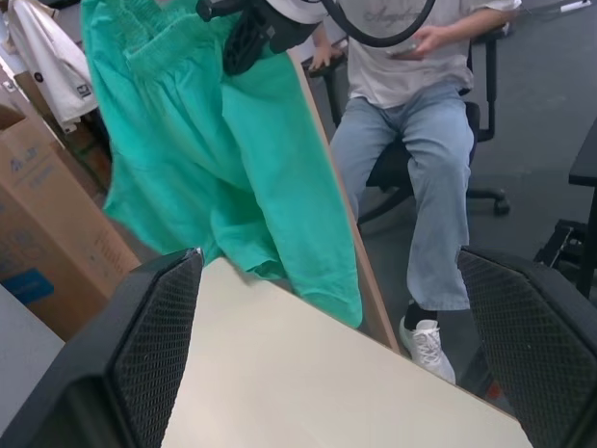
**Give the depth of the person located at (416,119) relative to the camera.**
119.6 cm

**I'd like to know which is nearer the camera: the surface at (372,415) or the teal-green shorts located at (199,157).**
the surface at (372,415)

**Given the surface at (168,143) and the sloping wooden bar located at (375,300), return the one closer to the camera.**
the surface at (168,143)

